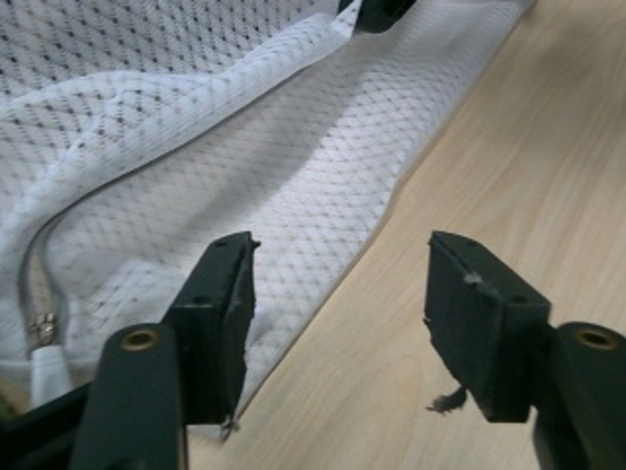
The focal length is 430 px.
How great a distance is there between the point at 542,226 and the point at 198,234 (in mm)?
150

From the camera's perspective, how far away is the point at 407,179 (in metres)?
0.197

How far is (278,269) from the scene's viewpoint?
17.0 cm

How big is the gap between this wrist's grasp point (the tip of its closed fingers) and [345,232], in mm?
68

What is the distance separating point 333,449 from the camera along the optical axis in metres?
0.140

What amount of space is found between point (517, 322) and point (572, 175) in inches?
6.53

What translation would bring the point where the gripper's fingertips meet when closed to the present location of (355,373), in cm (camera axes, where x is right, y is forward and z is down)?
(0.7, 3.9, 4.2)

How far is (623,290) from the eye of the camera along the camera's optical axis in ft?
0.574

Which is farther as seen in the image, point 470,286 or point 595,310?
point 595,310

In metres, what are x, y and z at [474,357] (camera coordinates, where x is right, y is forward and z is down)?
(0.030, 0.080, 0.023)

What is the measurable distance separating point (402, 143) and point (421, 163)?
0.013 m

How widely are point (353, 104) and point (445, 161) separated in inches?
2.16

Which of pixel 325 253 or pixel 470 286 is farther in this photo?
pixel 325 253

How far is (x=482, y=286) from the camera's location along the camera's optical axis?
0.079 metres

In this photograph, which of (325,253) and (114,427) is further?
(325,253)

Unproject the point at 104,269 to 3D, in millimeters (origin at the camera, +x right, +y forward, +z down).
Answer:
(-80, 161, 13)

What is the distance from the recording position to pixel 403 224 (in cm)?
18.5

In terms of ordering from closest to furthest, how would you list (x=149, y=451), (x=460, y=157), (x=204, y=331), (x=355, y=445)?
(x=149, y=451)
(x=204, y=331)
(x=355, y=445)
(x=460, y=157)

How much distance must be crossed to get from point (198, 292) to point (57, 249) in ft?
0.366

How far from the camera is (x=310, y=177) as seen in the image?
194mm

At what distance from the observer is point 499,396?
7.5 cm

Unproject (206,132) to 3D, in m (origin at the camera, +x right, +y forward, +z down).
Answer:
(-0.049, 0.194, -0.047)

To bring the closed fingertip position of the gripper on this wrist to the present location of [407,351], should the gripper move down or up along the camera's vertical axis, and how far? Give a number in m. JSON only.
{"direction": "down", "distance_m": 0.036}

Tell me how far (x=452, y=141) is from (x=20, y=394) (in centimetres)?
20.7

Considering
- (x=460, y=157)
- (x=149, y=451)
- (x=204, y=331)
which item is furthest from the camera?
(x=460, y=157)

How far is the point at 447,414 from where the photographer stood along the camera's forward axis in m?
0.148

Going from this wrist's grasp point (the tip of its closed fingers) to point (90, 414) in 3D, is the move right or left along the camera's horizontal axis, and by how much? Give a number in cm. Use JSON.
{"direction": "left", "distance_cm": 3.7}
